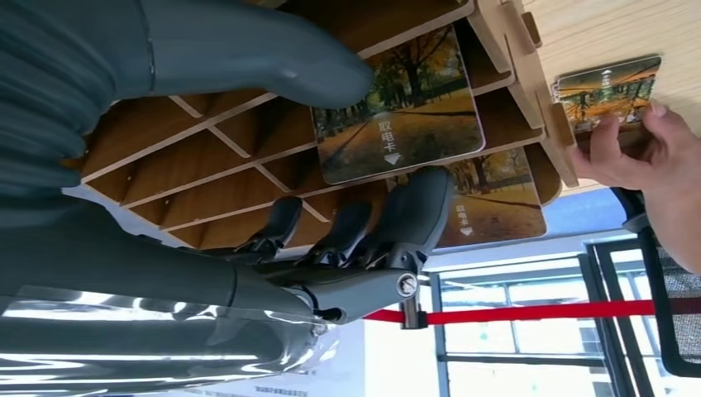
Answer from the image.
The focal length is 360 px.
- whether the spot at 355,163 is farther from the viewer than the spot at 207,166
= Nope
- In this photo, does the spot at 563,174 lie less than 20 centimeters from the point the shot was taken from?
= Yep
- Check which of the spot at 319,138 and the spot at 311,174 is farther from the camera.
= spot at 311,174
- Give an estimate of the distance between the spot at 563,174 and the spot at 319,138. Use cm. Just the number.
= 9.5
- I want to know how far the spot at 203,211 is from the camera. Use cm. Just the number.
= 19.4
